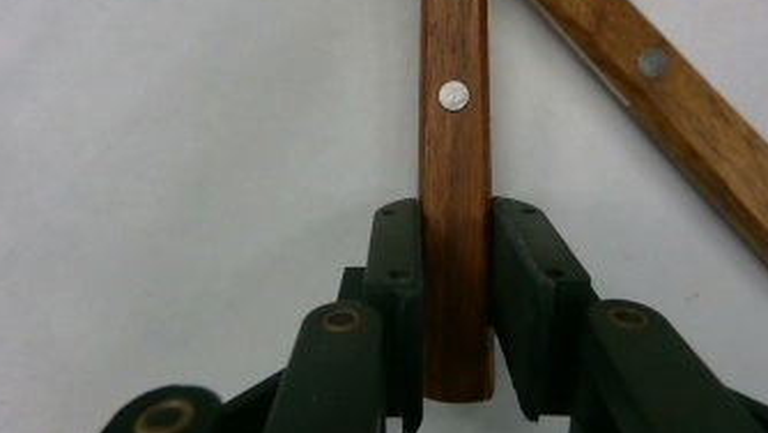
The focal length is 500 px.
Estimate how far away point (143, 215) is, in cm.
11.4
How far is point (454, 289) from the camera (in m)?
0.086
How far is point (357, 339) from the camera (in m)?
0.062
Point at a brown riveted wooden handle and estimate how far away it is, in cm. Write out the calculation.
Position in the image: (456, 162)
Edge pixels: (419, 166), (488, 165)
Apparent span = √((488 - 419)² + (166 - 165)²) = 69 px
Physical span ≈ 1.2 cm
Distance = focal length × physical span / apparent span = 500 × 1.2 / 69 = 8.7 cm
